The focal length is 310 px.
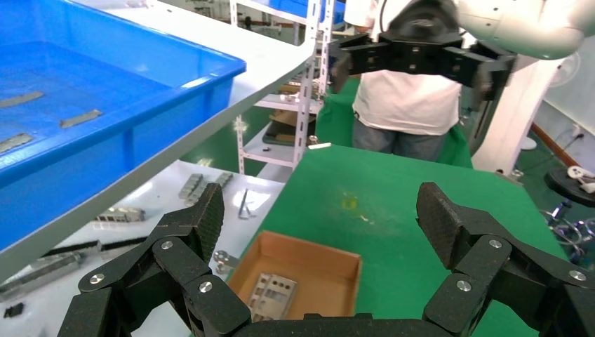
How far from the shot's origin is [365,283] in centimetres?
52.8

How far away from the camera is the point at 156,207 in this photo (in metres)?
0.844

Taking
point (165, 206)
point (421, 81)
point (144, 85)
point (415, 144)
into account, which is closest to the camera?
point (144, 85)

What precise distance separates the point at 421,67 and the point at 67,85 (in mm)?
410

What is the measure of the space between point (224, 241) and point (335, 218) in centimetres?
28.4

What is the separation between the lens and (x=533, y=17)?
0.473 meters

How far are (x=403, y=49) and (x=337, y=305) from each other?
1.256 feet

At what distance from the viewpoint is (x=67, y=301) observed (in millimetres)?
584

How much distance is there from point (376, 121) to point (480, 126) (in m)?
1.017

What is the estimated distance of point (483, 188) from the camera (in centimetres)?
80.8

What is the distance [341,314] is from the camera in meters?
0.466

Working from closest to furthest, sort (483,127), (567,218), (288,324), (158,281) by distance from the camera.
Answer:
(288,324), (158,281), (483,127), (567,218)

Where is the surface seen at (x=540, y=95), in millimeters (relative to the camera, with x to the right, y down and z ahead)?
(1287, -410, 1606)

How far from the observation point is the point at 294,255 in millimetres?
543

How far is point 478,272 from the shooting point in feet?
0.293

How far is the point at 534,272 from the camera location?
9.6 centimetres

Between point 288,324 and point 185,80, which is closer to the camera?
point 288,324

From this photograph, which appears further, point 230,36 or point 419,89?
point 419,89

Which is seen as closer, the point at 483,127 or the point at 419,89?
the point at 419,89

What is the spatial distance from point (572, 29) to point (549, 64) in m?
1.391

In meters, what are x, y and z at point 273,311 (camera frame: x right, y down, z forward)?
(-0.037, 0.206, 0.450)

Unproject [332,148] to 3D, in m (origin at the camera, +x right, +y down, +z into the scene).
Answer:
(0.108, -0.074, 0.951)

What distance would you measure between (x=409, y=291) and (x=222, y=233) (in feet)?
1.511
